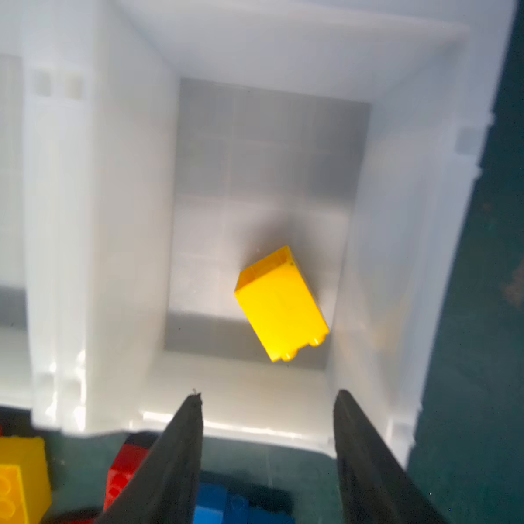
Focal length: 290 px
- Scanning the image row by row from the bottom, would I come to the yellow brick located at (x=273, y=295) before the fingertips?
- No
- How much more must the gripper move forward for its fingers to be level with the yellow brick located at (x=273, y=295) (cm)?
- 5.3cm
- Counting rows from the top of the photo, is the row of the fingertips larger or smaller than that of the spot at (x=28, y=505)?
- Smaller
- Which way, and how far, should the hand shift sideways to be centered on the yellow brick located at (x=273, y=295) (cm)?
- Right 0.7cm
